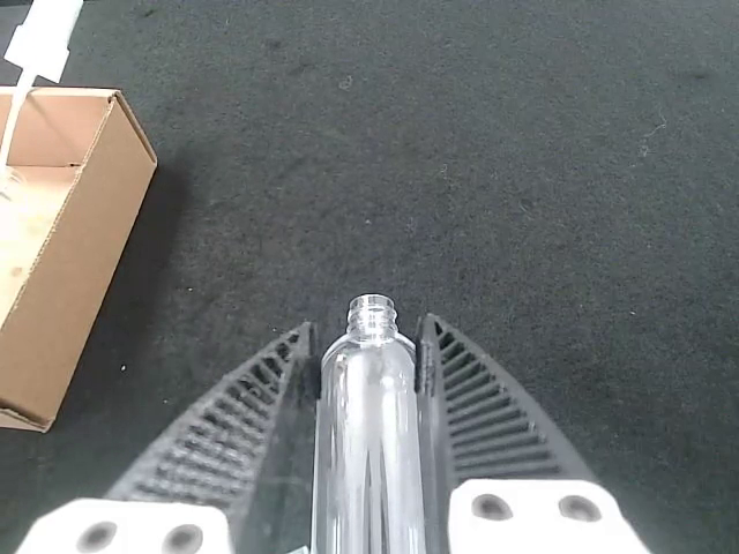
If you measured straight from the spot at 196,126 to the spot at 708,506 with a ruler, what would you get? Use cm.
about 31.2 centimeters
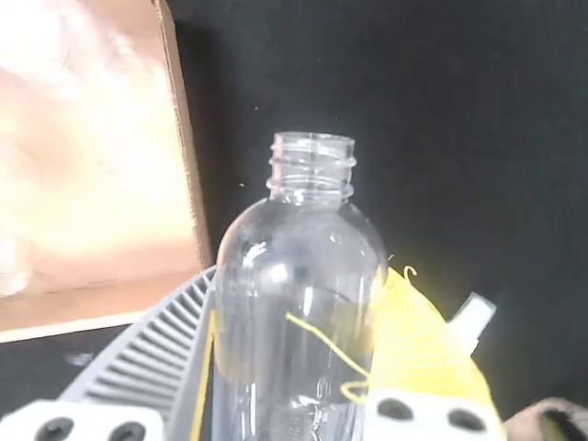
If you measured straight from the spot at 163,381 to the spot at 436,159 with a ruler, what would you get? Use cm.
about 22.0 centimeters
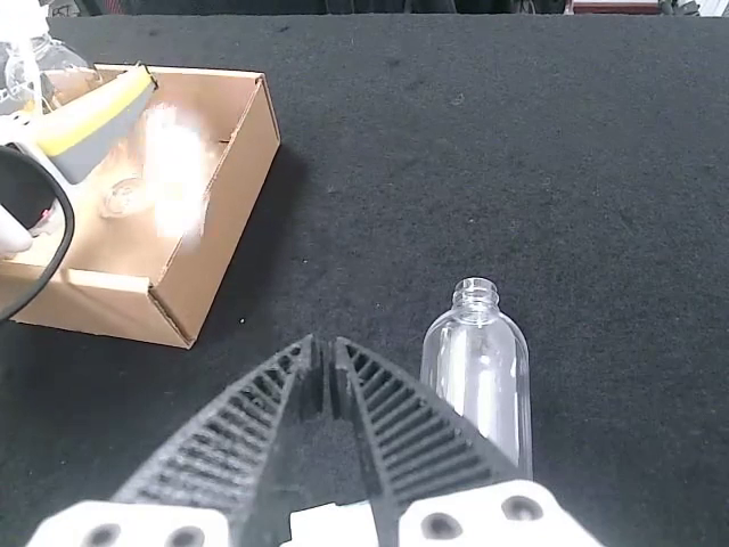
If you measured straight from the spot at 407,303 to the uncapped bottle seen at 478,365 with a ruler, what would you get? Use cm.
about 7.2 centimeters
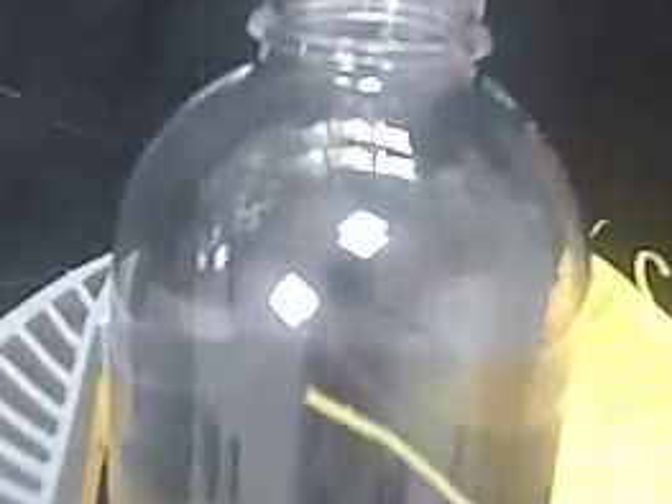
If you measured straight from the spot at 586,49 to the spot at 624,451 with a ruler, what would you get? Use cm.
about 10.3 centimeters
